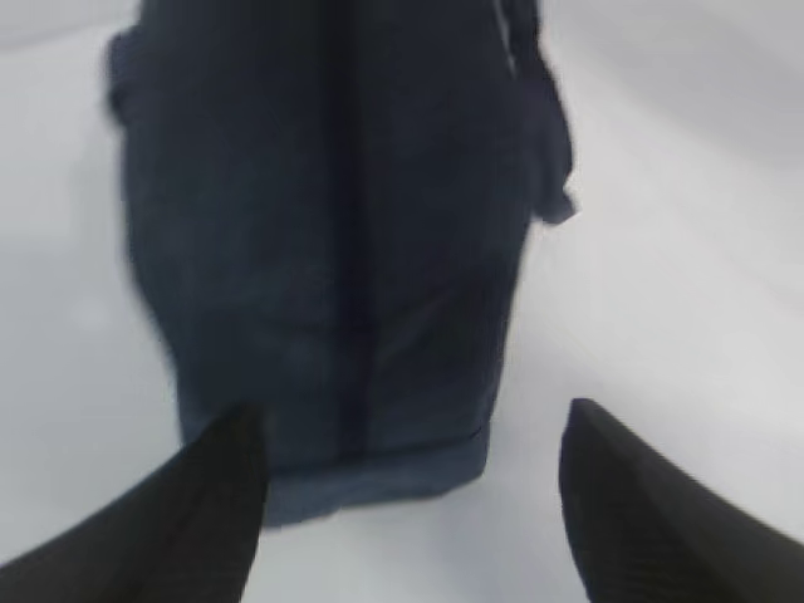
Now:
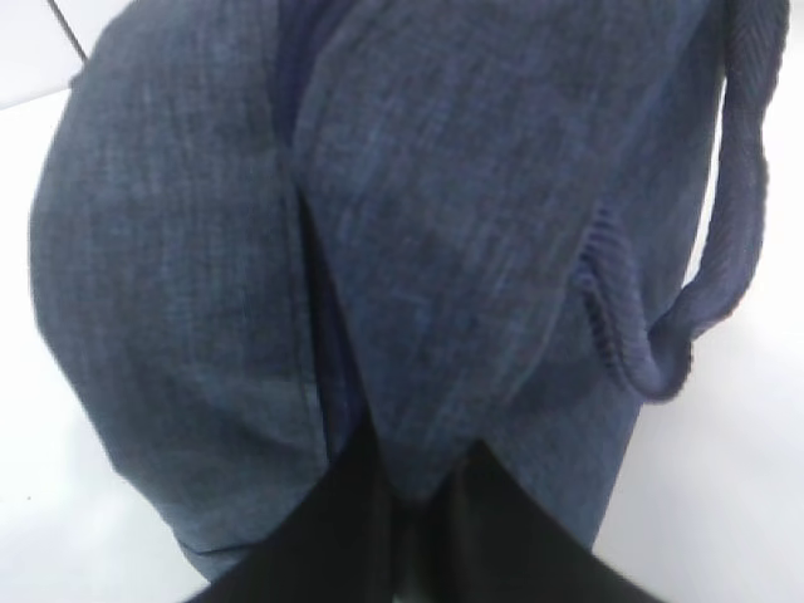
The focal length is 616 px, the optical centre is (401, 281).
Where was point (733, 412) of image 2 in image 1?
[564, 368]
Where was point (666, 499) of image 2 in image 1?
[521, 437]
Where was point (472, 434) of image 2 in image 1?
moved
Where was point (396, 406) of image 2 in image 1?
moved
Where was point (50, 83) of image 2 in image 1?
out of view
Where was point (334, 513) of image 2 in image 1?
on the gripper
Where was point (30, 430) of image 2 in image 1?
out of view
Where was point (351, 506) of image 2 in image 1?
on the gripper
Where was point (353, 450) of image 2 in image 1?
on the gripper
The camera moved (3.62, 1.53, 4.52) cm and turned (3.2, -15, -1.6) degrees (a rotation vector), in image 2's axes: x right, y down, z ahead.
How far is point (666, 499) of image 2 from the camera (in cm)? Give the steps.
In image 1: (521, 437)
Lens distortion: small
Corrected for the turn = (521, 437) rotated by (-3.2, 15, 1.6) degrees = (700, 497)
Shift in x = 700 − 666 = 34 px
Pixels from centre = 700 − 401 = 299 px
Depth = (focal length × move right − pixels from centre × move ahead) / shift = (616 × 3.62 − 299 × 4.52) / 34 = (2229.92 − 1351.48) / 34 = 878.44 / 34 = 25.8 cm
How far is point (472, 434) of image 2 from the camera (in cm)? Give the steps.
In image 1: it moved, so can't triangulate
Depth ≈ 9.1 cm
